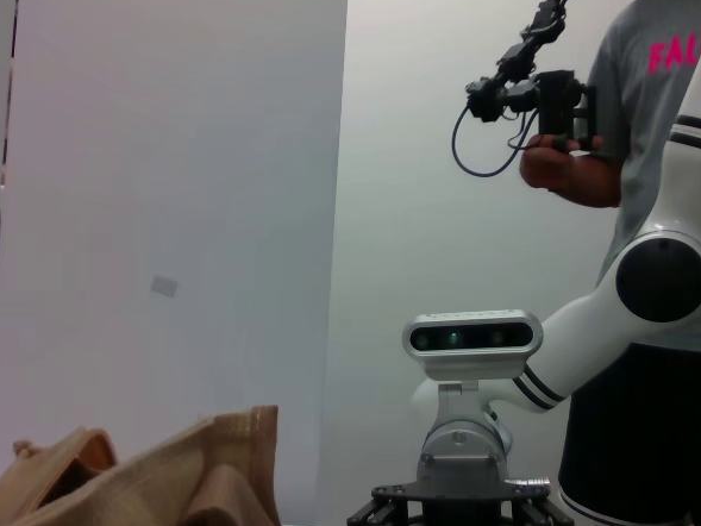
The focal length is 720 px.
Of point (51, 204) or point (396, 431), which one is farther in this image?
point (396, 431)

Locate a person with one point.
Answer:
(656, 164)

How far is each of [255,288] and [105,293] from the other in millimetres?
206

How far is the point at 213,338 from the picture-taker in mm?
1019

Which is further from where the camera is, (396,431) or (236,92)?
(396,431)

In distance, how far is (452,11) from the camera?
2259 mm

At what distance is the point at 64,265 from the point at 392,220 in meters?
1.355

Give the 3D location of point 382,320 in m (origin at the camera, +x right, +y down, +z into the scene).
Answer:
(0.100, 0.180, 2.252)

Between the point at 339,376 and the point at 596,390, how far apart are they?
1.248 m

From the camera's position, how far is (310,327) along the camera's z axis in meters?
1.048

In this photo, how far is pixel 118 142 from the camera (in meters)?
1.006

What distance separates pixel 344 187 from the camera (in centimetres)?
224.0

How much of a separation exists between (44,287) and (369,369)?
137.7cm

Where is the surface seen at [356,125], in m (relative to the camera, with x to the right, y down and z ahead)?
(0.018, -0.425, 2.249)

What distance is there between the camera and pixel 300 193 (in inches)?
40.69

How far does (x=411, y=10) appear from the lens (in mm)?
2255

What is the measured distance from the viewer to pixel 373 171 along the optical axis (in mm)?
2250
